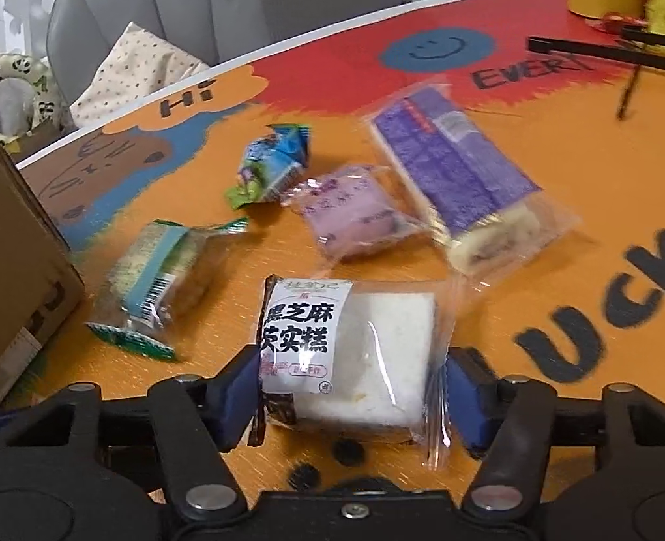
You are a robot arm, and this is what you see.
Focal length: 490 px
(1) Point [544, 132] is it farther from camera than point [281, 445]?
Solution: Yes.
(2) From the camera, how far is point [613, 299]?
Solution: About 17.0 centimetres.
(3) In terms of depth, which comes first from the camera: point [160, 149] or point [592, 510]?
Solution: Point [592, 510].
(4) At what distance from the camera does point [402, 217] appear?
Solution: About 20.2 centimetres.
